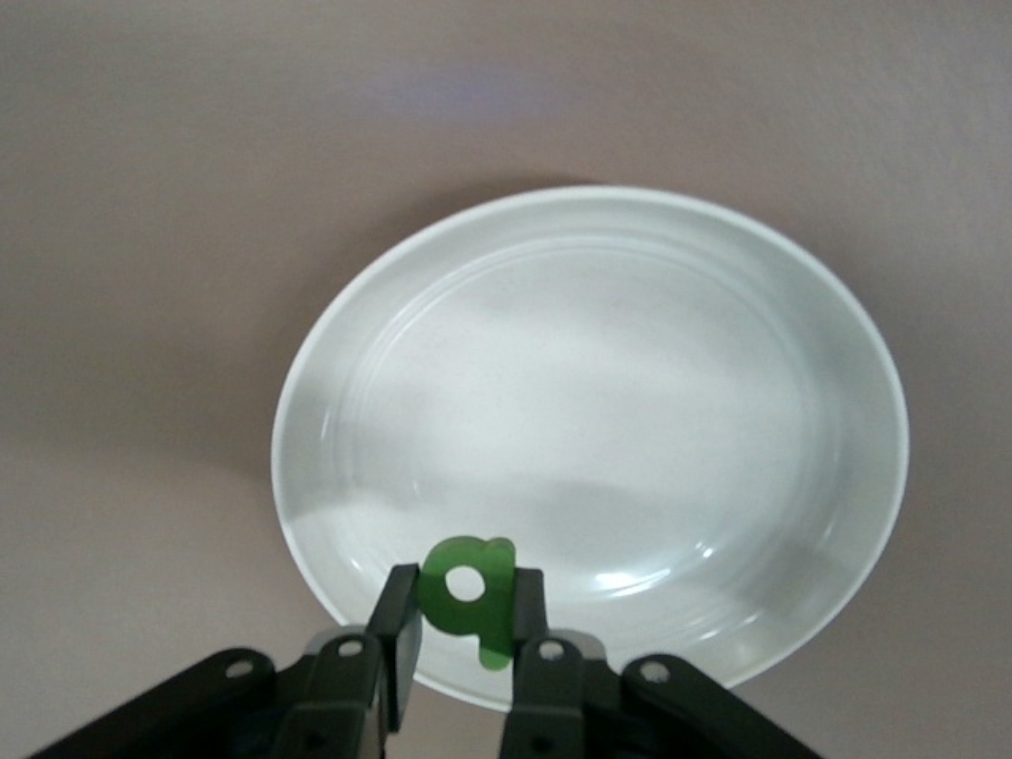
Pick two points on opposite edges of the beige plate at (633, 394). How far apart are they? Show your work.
Physical size: about 18.9 cm
Edge pixels: (287, 371), (907, 474)
Size in pixels = sqrt((907 - 287)^2 + (474 - 371)^2) = 628 px
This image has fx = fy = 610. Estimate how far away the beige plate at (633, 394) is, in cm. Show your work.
Distance = focal length * physical size / size in pixels = 610 * 18.9 / 628 = 18.4 cm
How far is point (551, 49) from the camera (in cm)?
16.4
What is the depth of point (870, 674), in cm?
25.6
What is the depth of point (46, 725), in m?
0.288
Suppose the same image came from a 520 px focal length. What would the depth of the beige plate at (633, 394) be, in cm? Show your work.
Distance = focal length * physical size / size in pixels = 520 * 18.9 / 628 = 15.6 cm
